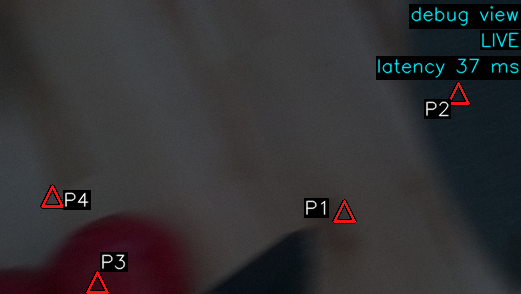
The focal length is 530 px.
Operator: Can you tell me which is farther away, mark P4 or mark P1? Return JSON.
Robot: {"result": "mark P4"}
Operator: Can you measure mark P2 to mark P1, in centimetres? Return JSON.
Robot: {"result_cm": 8.6}
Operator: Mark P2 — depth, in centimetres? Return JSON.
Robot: {"result_cm": 25.4}
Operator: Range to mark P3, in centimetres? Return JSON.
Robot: {"result_cm": 26.9}
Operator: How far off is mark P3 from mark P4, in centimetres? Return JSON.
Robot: {"result_cm": 9.6}
